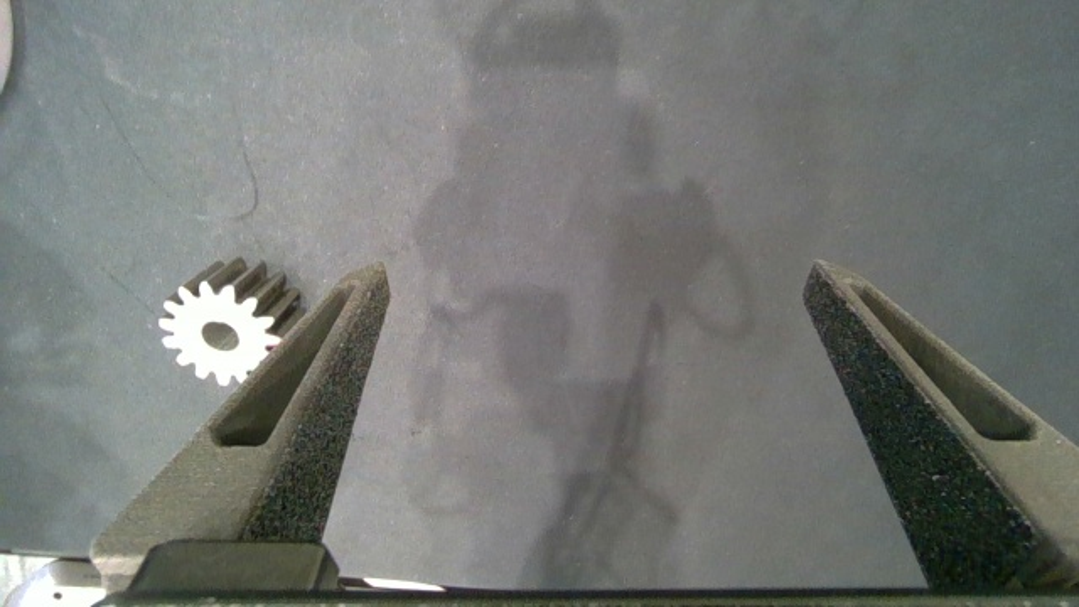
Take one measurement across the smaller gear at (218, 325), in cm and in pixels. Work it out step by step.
Actual span ≈ 5.2 cm
Edges: (183, 364), (265, 275)
Span in the image = √((265 - 183)² + (364 - 275)²) = 121 px
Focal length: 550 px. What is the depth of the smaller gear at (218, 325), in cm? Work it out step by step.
Depth = focal length × actual span / span in the image = 550 × 5.2 / 121 = 23.6 cm
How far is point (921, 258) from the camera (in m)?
0.26
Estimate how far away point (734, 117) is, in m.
0.23
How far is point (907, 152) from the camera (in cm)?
24.0
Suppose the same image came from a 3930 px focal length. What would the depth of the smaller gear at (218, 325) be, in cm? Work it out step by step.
Depth = focal length × actual span / span in the image = 3930 × 5.2 / 121 = 168.9 cm
